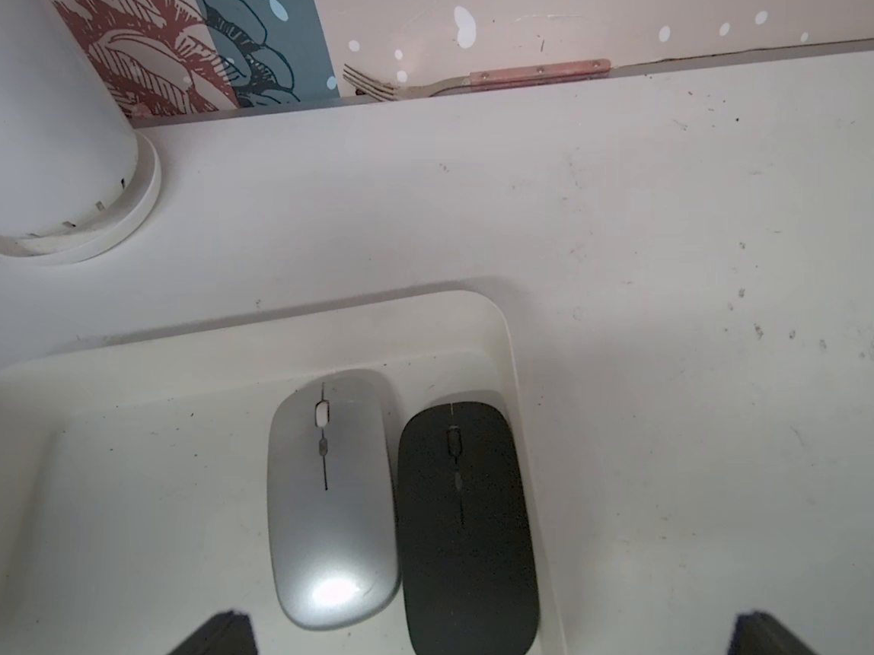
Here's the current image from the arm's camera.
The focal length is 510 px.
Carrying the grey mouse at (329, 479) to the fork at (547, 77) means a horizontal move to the right in the frame.
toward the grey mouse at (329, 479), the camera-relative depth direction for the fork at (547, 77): closer
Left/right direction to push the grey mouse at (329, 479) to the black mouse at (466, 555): right.
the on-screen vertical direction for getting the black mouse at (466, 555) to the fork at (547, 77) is up
